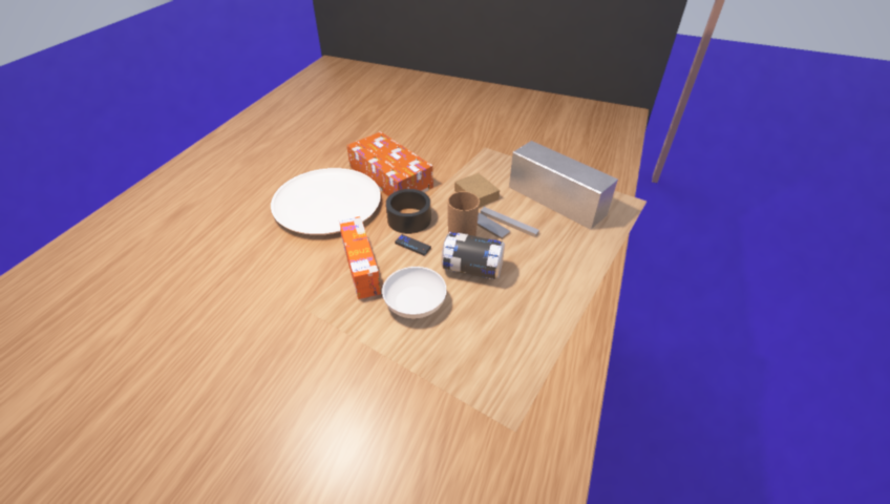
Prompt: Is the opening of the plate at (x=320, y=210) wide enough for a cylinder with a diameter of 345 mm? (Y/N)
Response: N

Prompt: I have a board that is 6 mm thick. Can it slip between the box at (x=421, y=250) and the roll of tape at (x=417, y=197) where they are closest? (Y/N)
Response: Y

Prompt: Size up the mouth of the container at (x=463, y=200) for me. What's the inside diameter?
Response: about 59 mm

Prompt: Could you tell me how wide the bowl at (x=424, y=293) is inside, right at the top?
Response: about 111 mm

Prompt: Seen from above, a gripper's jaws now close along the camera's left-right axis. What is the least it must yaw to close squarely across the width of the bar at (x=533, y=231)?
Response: about 55 degrees

